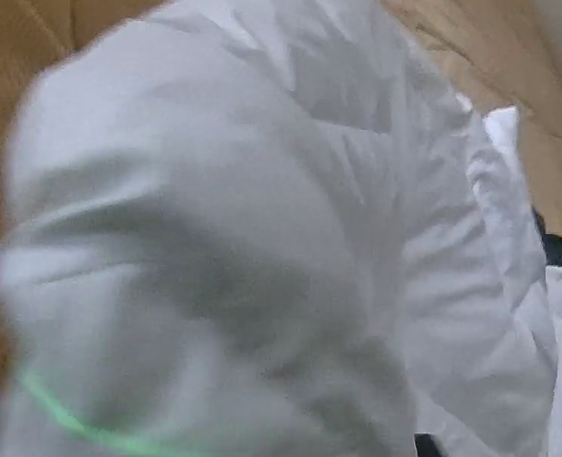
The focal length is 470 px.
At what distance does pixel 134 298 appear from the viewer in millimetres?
73

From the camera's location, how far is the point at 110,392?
0.066 meters

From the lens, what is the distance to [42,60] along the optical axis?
152 millimetres

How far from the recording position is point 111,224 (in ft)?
0.250

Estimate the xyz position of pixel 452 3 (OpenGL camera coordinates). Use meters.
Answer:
(0.246, 0.347, -0.607)

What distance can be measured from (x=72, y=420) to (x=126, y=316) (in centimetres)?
1.9

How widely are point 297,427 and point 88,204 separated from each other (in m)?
0.055

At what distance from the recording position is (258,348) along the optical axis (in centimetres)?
8.1

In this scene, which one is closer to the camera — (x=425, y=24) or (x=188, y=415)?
(x=188, y=415)

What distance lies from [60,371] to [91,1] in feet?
0.560

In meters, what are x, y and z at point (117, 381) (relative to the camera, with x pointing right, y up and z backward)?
(-0.026, -0.023, -0.067)

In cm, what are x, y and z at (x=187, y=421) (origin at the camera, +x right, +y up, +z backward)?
(-1.5, -3.0, -6.9)

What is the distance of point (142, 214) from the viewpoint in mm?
77

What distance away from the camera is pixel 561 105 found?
109.9cm

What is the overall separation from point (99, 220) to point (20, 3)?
5.51 inches

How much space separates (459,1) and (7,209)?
73.1 centimetres

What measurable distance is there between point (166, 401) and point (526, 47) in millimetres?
1239

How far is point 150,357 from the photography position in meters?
0.071

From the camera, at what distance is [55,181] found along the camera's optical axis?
0.257ft
